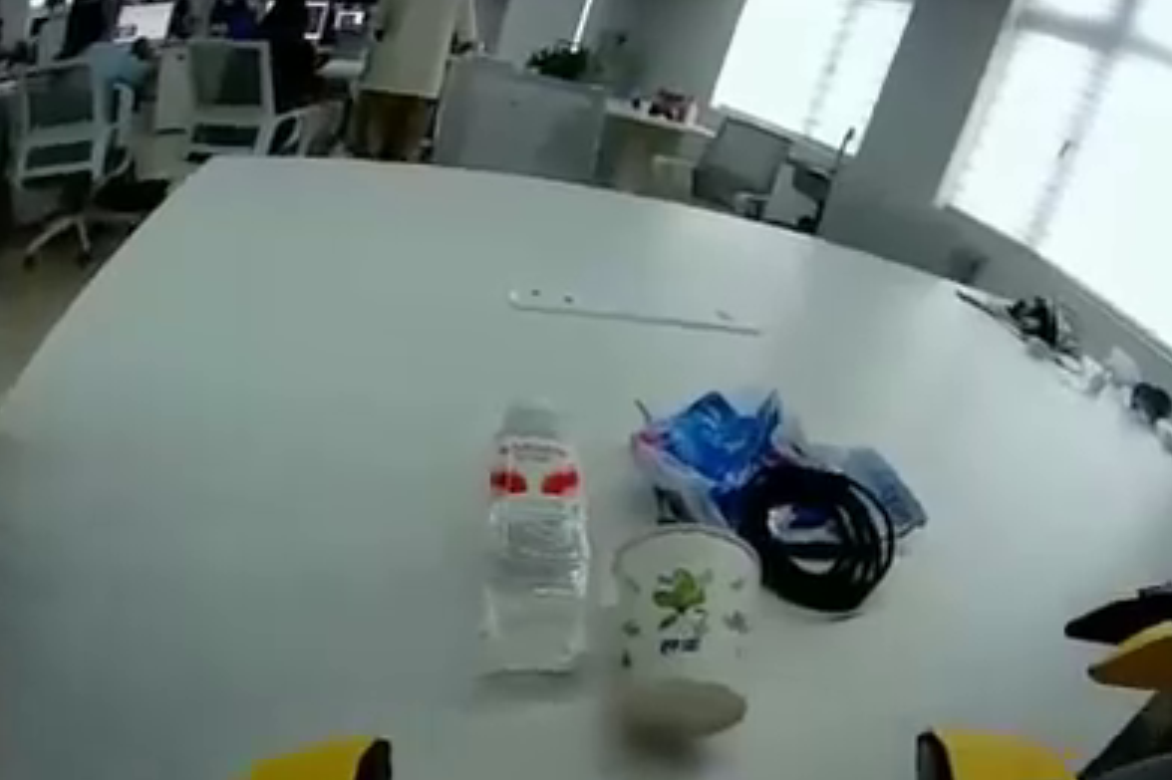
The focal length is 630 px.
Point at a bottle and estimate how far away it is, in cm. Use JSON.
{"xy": [536, 542], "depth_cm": 28.8}
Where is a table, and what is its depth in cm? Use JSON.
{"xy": [216, 443], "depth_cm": 32.3}
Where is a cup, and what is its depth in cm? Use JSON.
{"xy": [686, 623], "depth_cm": 26.3}
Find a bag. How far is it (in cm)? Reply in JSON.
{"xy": [725, 437], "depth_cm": 43.2}
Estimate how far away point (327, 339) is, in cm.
45.3
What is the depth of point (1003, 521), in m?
0.549
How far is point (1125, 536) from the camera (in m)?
0.631
